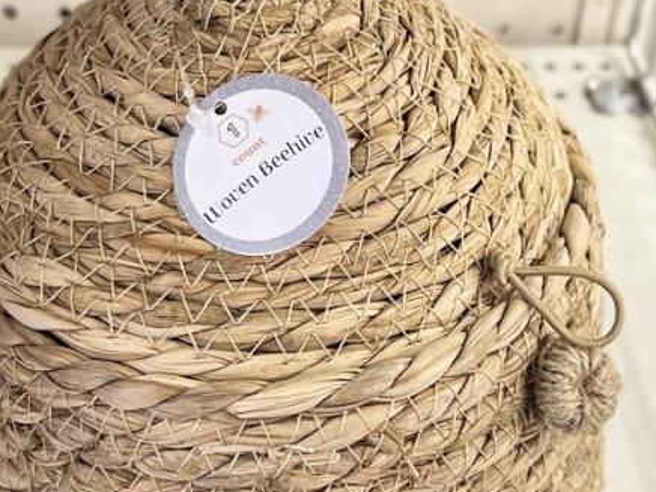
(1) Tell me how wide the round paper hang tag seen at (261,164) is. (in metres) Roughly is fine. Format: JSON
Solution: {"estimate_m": 0.05}
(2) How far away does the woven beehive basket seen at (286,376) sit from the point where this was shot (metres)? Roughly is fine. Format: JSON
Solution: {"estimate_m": 0.52}
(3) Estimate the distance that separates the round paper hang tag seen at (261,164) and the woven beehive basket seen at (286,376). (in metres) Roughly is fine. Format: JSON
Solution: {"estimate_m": 0.06}
